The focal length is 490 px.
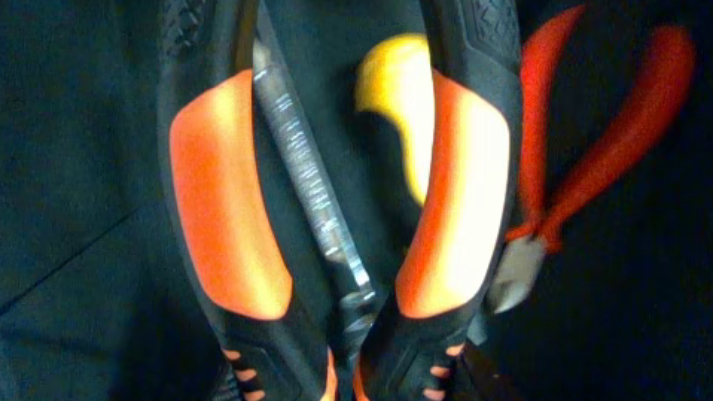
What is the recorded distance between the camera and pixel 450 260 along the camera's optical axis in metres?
0.073

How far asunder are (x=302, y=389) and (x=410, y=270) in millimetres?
27

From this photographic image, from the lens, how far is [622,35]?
14.6 cm

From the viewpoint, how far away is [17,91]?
0.376 feet

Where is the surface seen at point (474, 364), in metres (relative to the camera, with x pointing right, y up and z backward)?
(0.019, -0.026, -0.078)

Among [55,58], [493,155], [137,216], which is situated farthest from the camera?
[137,216]

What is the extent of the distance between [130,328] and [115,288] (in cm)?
1.9

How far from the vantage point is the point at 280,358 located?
7.7cm

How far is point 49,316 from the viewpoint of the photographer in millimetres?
128

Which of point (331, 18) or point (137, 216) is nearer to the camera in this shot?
point (331, 18)

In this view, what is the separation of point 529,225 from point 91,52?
0.150m

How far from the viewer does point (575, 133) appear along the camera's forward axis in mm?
159

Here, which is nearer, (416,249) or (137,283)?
(416,249)

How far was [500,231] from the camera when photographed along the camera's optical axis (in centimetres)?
7.4

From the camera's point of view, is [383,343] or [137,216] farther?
[137,216]

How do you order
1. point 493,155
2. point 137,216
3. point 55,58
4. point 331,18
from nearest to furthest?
point 493,155 < point 55,58 < point 331,18 < point 137,216

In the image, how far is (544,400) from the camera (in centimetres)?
19.6

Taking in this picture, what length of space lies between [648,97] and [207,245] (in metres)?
0.144

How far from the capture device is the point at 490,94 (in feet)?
0.211

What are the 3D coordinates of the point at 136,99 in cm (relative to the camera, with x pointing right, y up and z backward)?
(-7.3, 3.4, -15.9)

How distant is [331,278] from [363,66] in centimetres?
7.8

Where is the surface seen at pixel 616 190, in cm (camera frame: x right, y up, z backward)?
(8.8, 0.4, -16.4)

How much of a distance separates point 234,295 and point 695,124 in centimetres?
14.6
